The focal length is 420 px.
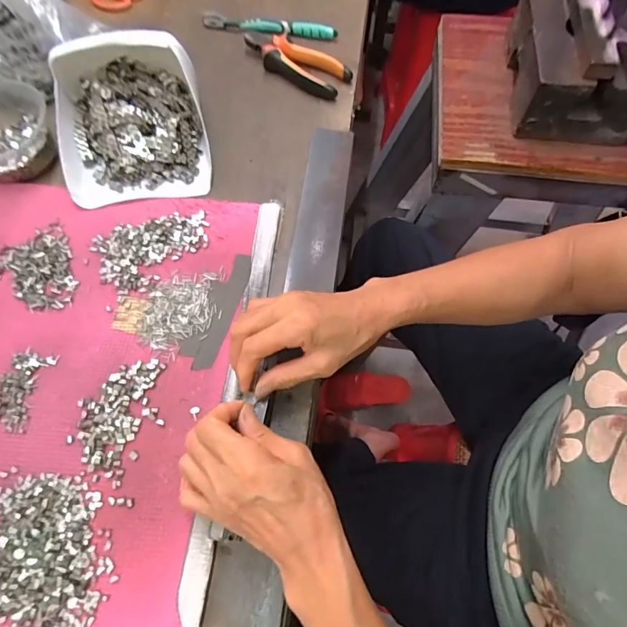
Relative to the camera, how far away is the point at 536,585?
0.345 m

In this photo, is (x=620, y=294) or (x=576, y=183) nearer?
(x=620, y=294)

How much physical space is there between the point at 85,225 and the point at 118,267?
0.231 ft

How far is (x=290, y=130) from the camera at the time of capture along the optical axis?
0.517 metres

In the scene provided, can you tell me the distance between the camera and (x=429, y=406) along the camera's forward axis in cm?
103.7

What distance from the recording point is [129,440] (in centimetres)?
35.4

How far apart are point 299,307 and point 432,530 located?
1.155 feet

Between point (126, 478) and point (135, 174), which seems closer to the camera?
point (126, 478)

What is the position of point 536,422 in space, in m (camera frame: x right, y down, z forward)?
(0.227, 0.111, 0.419)

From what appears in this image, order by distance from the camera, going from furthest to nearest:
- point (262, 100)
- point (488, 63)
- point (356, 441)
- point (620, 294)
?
point (356, 441) > point (488, 63) > point (262, 100) > point (620, 294)

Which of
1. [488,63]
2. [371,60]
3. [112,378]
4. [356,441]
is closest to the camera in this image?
[112,378]

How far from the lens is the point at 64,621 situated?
302mm

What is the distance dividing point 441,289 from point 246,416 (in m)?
0.194

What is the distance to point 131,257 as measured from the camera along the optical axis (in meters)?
0.424

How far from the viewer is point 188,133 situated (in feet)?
1.559

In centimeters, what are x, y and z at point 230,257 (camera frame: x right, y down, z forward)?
(-8.4, -5.7, 42.7)

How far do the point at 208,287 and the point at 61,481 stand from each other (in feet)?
0.663

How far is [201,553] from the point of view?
1.051ft

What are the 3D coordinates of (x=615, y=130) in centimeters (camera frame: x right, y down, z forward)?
(37.7, -22.9, 51.5)

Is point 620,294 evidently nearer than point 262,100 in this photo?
Yes

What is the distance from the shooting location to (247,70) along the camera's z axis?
563 millimetres

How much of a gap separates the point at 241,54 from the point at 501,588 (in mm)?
690

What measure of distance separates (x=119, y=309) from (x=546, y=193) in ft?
1.801
